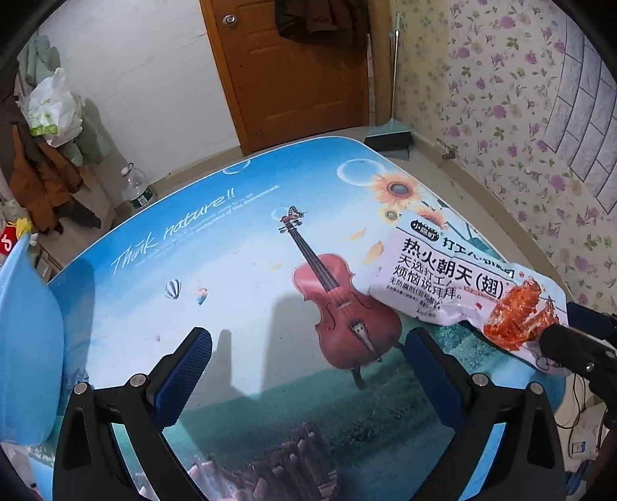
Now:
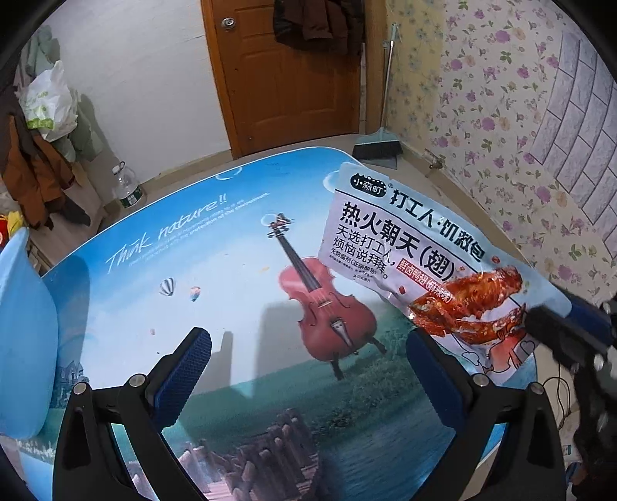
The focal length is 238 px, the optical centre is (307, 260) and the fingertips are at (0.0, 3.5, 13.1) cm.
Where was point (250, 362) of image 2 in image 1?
[262, 371]
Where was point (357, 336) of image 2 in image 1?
[380, 340]
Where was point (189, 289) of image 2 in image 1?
[195, 291]
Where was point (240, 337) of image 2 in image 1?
[250, 342]
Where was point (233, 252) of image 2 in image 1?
[242, 249]
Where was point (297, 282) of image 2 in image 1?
[313, 281]
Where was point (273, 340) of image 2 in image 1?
[287, 346]
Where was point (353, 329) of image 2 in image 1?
[375, 332]
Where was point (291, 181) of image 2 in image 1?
[303, 172]
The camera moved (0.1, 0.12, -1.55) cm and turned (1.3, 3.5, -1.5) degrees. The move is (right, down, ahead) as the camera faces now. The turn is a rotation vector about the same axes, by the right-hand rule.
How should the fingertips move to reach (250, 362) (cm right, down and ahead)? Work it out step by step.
Match in image 1: (262, 371)
Lens distortion: small
With the camera's turn undone = (262, 371) rotated by (-1.3, -3.5, 1.5) degrees = (243, 378)
Parallax in y = 378 - 362 = 16 px
Pixels from centre = 378 - 260 = 118 px
Depth = (focal length * move down - pixels from centre * move ahead) / parallax = (238 * 0.12 - 118 * (-1.55)) / 16 = (28.56 - (-182.9)) / 16 = 211.46 / 16 = 13.2 cm
Right of the camera ~ -3.5 cm
Down from the camera ~ 6.2 cm
Offset = (right, down, depth) - fingertips = (-3.5, 6.2, 13.2) - (0.0, 3.5, 13.1) = (-3.5, 2.7, 0.1) cm
Would closing now pinch that exact spot? no
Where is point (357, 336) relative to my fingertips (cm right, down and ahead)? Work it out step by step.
Match in image 1: (380, 340)
Lens distortion: too large to triangulate
Depth ~ 13.6 cm
Right of the camera ~ 3.0 cm
Down from the camera ~ 4.5 cm
Offset = (right, down, depth) - fingertips = (3.0, 4.5, 13.6) - (0.0, 3.5, 13.1) = (3.0, 1.0, 0.5) cm
Would closing now pinch that exact spot? maybe
